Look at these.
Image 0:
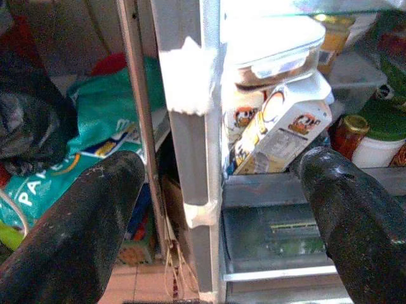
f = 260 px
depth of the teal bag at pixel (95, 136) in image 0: 0.470 m.
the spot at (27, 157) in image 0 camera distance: 0.431 m.
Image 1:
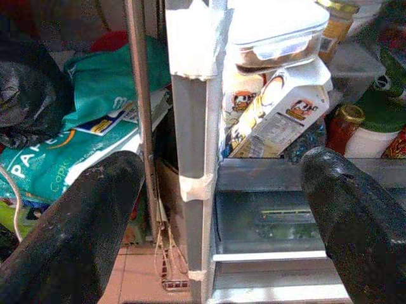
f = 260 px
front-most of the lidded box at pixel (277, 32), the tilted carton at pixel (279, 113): The lidded box.
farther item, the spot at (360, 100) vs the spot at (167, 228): The spot at (167, 228).
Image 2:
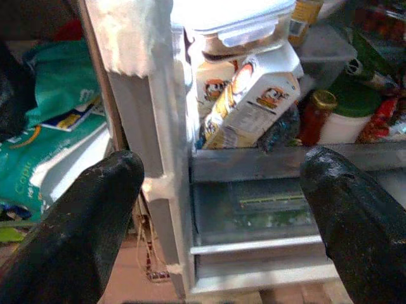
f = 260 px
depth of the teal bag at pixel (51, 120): 0.454 m.
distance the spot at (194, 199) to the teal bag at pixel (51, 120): 0.291 m.
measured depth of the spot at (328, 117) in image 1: 0.418 m.
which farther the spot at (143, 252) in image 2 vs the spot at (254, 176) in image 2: The spot at (143, 252) in image 2.
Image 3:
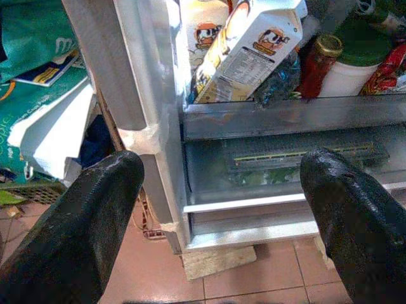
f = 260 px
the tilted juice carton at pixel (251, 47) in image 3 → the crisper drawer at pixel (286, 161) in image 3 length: 0.238 m.
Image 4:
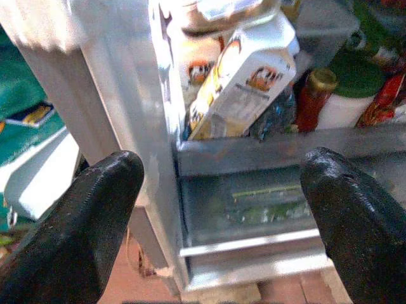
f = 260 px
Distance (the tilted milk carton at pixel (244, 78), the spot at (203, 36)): 0.066 m.
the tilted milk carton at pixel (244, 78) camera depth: 0.295 m.
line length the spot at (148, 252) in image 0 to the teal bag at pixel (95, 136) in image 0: 0.390 m.
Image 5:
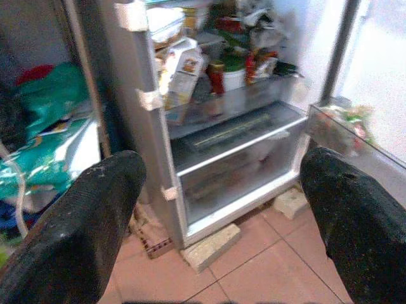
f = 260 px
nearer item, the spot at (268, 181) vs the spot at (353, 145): The spot at (353, 145).
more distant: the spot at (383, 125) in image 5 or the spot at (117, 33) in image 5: The spot at (383, 125) in image 5.
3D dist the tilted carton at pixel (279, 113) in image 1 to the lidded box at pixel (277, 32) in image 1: 0.105 m.
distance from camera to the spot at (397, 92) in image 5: 0.581 m.
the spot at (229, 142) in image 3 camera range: 0.484 m.
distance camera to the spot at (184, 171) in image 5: 0.653 m.
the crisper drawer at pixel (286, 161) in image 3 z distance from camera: 0.473 m.
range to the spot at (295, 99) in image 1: 0.343 m.
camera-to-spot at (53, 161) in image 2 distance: 0.394 m.
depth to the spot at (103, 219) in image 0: 0.068 m.
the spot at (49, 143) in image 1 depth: 0.455 m.
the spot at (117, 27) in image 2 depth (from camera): 0.123 m.
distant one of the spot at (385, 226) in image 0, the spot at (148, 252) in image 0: The spot at (148, 252) in image 0.
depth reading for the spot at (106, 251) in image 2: 0.072 m.
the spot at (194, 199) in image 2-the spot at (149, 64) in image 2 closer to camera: The spot at (149, 64) in image 2.
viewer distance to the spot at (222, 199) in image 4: 0.444 m.
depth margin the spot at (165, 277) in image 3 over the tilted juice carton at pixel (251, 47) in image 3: 0.397 m.
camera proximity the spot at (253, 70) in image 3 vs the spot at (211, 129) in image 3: The spot at (253, 70) in image 3.
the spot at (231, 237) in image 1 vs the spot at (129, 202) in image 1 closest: The spot at (129, 202) in image 1.
